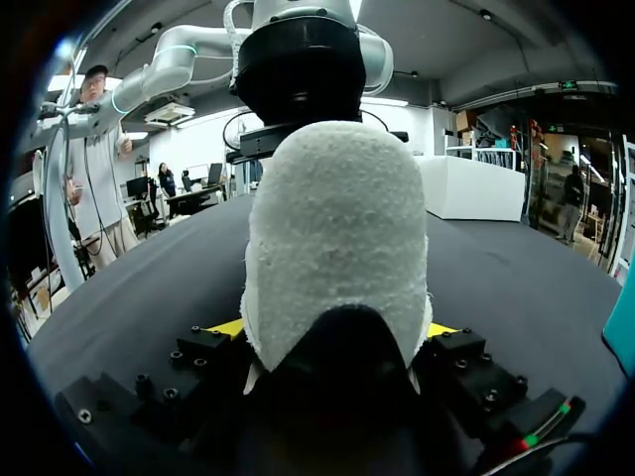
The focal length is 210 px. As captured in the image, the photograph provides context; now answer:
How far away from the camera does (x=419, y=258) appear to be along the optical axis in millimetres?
72

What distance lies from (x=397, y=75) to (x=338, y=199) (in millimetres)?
5403

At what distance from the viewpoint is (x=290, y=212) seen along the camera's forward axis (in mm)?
66

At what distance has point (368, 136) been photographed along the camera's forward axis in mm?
65

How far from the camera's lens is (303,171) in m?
0.065

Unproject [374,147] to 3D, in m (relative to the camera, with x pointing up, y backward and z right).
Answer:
(0.033, -0.065, 0.014)

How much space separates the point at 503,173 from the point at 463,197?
15.3 cm

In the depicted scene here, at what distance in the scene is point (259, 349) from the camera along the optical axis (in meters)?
0.070

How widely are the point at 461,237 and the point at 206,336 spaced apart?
36.8 centimetres

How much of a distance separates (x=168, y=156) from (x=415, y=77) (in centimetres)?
658.6

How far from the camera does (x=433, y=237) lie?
0.311m

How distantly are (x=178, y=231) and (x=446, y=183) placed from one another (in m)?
0.601

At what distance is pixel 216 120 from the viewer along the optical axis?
13.031 feet

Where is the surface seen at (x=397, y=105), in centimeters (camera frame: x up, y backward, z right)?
(321.8, -390.3, 151.1)

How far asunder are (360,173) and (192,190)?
2.104 meters

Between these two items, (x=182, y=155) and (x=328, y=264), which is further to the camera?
(x=182, y=155)

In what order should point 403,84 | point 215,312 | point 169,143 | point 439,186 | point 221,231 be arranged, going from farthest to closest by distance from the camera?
point 169,143
point 403,84
point 439,186
point 221,231
point 215,312

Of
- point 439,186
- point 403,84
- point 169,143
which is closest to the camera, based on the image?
point 439,186

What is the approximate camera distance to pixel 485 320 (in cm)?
12.7

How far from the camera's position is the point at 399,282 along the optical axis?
0.223 feet

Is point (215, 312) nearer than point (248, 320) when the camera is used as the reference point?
No

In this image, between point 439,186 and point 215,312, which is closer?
point 215,312

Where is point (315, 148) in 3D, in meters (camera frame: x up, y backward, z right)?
(0.032, -0.064, -0.006)
